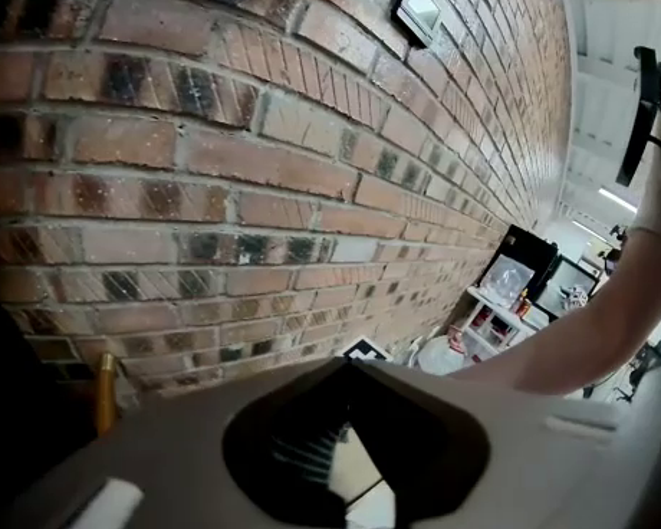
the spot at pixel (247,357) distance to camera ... 43.4 centimetres.
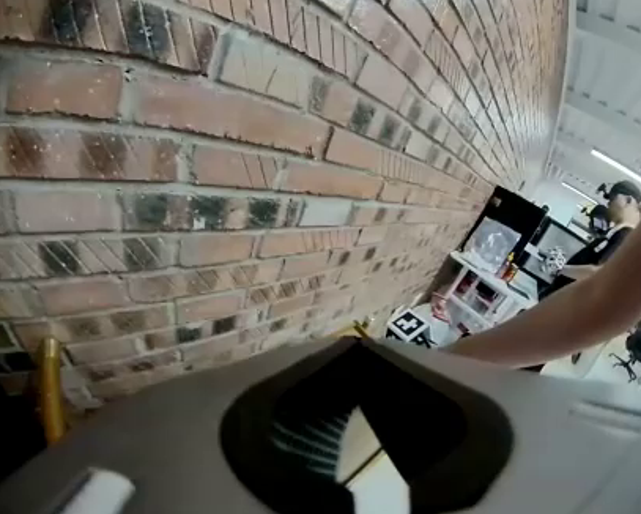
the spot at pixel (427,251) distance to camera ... 96.9 centimetres.
